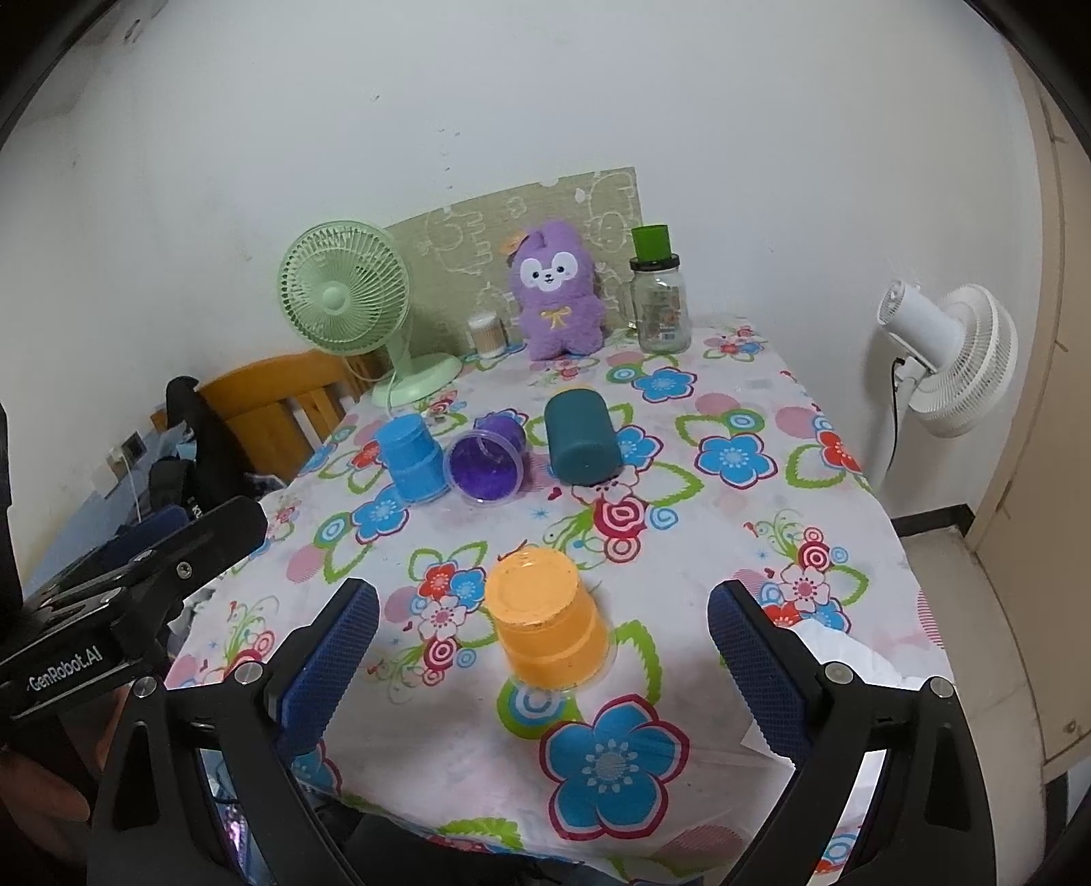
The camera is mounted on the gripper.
### teleop here, will the blue cup near <410, 458> fit between the pads at 2.7 cm open?
[A] No [B] Yes
A

### Roughly how far is the orange cup near <549, 623> from the blue cup near <410, 458> in the actual scene?
[A] 42.0 cm [B] 25.9 cm
B

### Along the viewing direction, how far away is the blue cup near <410, 458>?
[A] 67.9 cm [B] 40.7 cm [C] 113.3 cm [D] 24.4 cm
B

### Which is nearer to the camera, would you say: the purple cup near <487, 469> or the orange cup near <549, 623>?
[A] the purple cup [B] the orange cup
B

### What's the real length of the blue cup near <410, 458>, longest dimension?
[A] 5.2 cm [B] 9.6 cm
B

